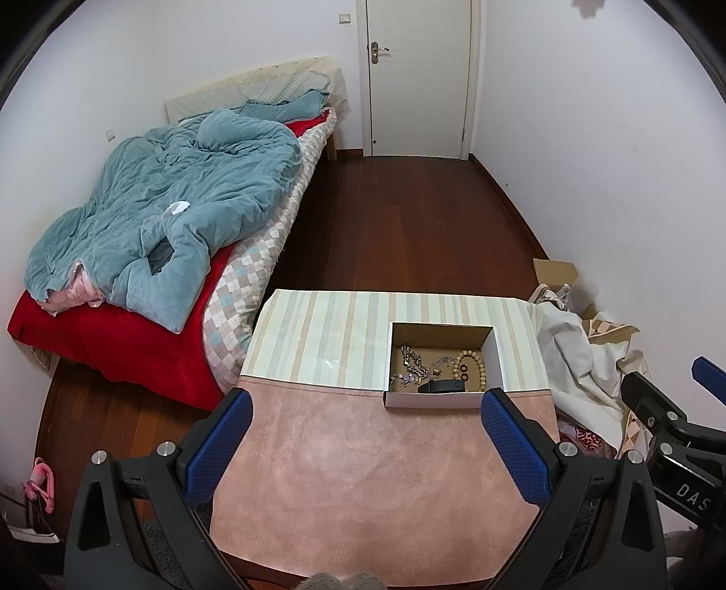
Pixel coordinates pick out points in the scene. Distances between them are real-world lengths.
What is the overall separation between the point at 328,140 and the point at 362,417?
223.8 centimetres

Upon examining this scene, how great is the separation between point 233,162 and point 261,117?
114.3cm

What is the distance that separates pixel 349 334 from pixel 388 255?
87.1 centimetres

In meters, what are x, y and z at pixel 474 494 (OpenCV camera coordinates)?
(0.164, 0.281, 0.325)

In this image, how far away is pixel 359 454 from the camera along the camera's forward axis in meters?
0.381

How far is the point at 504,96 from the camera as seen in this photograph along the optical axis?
127.8cm

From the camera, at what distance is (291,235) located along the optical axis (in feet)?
4.757

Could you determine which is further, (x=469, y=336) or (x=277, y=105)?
(x=277, y=105)

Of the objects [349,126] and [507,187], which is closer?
[507,187]

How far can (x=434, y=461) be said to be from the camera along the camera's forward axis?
0.366 meters

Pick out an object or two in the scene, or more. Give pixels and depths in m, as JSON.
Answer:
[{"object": "table", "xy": [363, 463], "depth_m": 0.371}]

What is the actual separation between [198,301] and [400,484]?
510 mm

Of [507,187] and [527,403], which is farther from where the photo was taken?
[507,187]

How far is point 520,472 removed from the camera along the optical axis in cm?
7.0

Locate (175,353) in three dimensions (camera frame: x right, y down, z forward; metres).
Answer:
(-0.423, 0.103, 0.511)

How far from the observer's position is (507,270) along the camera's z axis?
1.254 meters

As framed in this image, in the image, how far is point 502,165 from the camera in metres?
1.577

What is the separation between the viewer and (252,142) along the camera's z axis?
1024 millimetres
